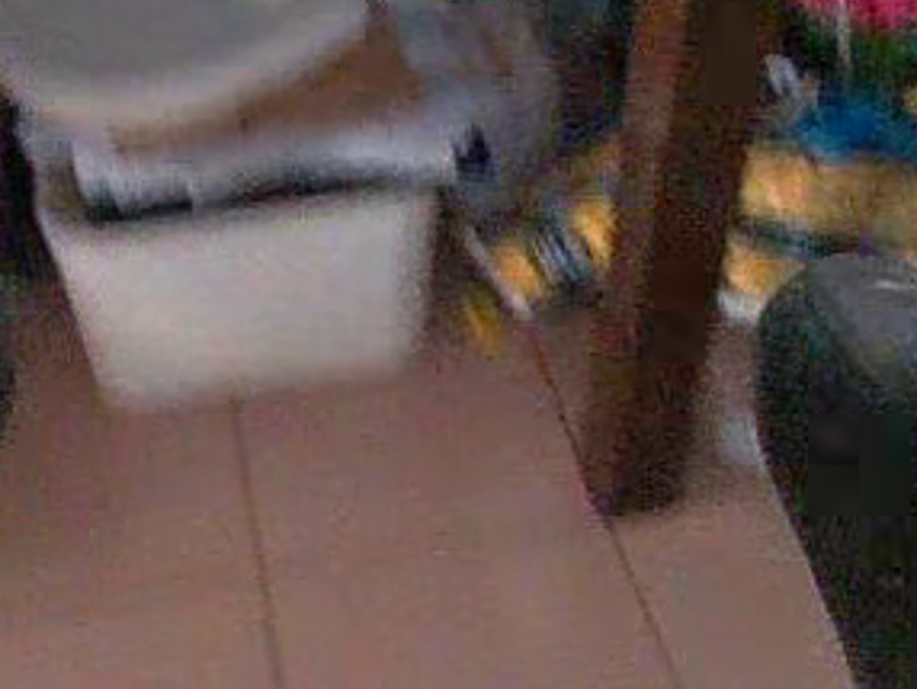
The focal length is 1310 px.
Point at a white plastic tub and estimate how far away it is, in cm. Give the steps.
Pixel: (306, 290)
Edges: (72, 298), (428, 298)
Apparent size = 428 - 72 = 356 px
Physical size ≈ 28.9 cm
Depth = focal length · physical size / apparent size = 1310 · 28.9 / 356 = 106.3 cm
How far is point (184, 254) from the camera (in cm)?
99.2
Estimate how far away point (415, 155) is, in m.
0.98
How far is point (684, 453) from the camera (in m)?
0.96
